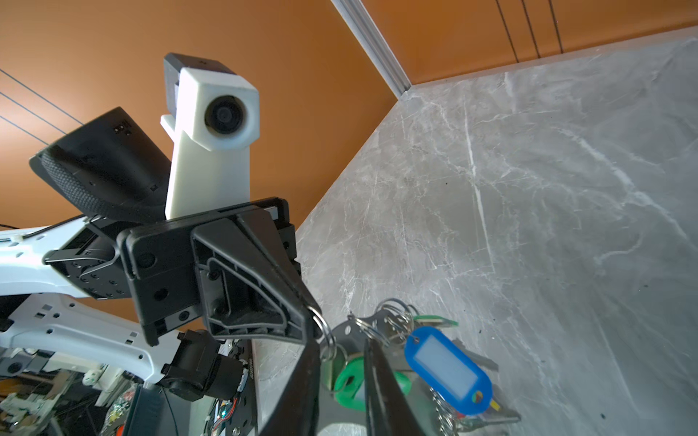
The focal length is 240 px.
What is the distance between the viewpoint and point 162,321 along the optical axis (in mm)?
143

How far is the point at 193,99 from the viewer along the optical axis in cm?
11.1

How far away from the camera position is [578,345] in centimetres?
19.7

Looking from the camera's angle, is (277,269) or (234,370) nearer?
(277,269)

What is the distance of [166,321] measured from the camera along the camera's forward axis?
144 mm

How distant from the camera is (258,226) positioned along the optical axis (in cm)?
14.4

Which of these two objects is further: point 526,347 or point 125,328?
point 125,328

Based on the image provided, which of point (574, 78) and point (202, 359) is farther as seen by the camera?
point (202, 359)

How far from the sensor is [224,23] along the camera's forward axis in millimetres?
565

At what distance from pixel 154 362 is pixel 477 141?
23.71 inches

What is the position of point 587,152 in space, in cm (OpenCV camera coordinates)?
(27.6, -6.1, 27.3)

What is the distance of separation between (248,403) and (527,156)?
566 millimetres

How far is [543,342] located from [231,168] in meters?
0.284

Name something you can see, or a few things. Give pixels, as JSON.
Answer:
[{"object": "green-tagged key", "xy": [351, 381]}, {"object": "blue tag", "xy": [448, 370]}]

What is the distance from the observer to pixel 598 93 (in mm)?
302

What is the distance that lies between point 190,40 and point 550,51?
2.351 feet

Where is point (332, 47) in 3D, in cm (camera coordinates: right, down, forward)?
(-2.3, -41.4, 66.2)

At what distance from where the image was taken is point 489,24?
453mm
